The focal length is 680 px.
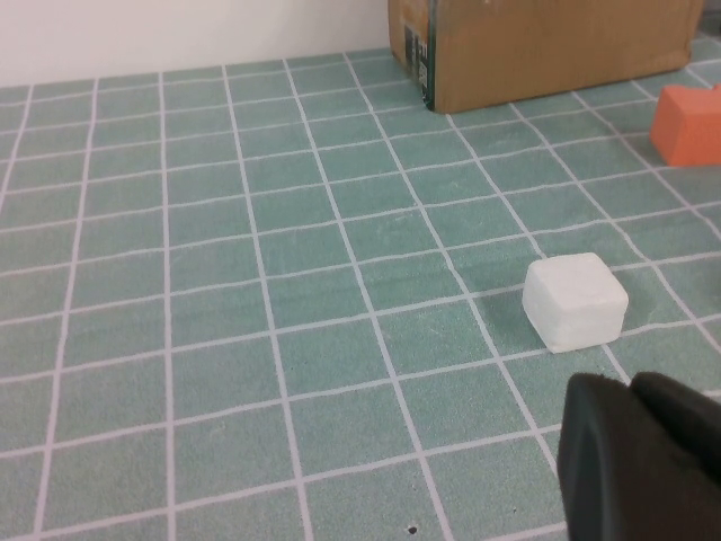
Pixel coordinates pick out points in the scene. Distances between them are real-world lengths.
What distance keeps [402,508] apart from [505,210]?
203mm

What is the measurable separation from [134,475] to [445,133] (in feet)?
1.003

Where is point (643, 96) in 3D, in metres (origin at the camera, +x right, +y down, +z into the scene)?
(0.206, -0.136, 0.496)

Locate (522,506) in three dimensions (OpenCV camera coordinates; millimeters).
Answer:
(63, 85, 264)

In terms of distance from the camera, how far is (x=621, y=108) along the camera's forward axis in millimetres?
484

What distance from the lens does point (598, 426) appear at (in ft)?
0.301

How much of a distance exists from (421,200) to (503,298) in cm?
9.6

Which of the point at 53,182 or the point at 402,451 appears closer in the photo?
the point at 402,451

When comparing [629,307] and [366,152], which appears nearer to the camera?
[629,307]

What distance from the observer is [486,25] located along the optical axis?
1.470 feet

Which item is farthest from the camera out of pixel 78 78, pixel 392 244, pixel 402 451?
pixel 78 78

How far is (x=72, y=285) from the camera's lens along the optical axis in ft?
1.219

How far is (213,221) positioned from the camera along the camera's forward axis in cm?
41.1

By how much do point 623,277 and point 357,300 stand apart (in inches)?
5.44

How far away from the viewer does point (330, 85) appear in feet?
1.758

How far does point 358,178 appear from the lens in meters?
0.438

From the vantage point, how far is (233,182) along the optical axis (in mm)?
441

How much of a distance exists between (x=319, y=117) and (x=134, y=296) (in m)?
0.208

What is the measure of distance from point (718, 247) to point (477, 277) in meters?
0.131

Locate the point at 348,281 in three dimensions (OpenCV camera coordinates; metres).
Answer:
(-0.004, -0.002, 0.364)

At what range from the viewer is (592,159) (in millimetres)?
439

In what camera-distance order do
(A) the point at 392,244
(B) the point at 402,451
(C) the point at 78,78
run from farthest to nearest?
(C) the point at 78,78
(A) the point at 392,244
(B) the point at 402,451
